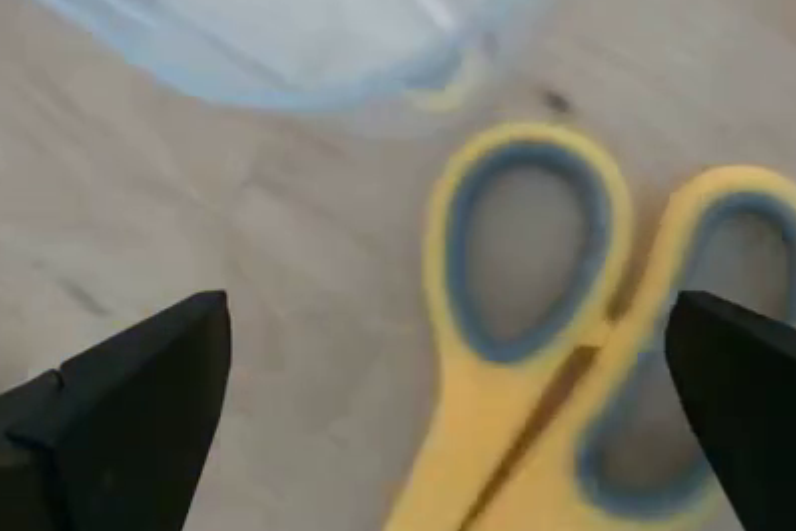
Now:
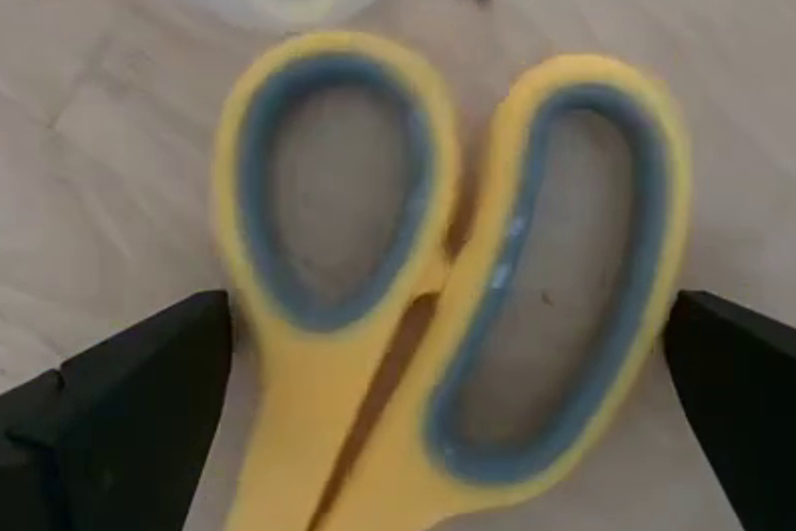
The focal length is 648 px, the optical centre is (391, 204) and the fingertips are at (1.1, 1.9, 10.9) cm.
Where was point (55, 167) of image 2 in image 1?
[228, 253]
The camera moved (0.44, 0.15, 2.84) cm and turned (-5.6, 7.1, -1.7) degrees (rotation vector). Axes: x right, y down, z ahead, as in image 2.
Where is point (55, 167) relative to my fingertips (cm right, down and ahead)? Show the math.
In image 1: (228, 253)
Lens distortion: small
Corrected for the turn = (228, 253) rotated by (5.6, -7.1, 1.7) degrees = (139, 184)
Disparity in x = 139 - 55 = 84 px
Pixels from centre = 139 - 391 = -252 px
Depth = (focal length · move right - pixels from centre · move ahead) / disparity = (648 · 0.44 - (-252) · 2.84) / 84 = (285.12 - (-715.68)) / 84 = 1000.8 / 84 = 11.9 cm
Right of the camera = (x - centre x) · depth / focal length = (55 - 391) · 11.9 / 648 = -6.2 cm
Down from the camera = (y - centre y) · depth / focal length = (167 - 204) · 11.9 / 648 = -0.7 cm
Offset = (right, down, depth) - fingertips = (-6.2, -0.7, 11.9) - (1.1, 1.9, 10.9) = (-7.3, -2.6, 1.0) cm
If I closed now, would that point be between the fingertips? no
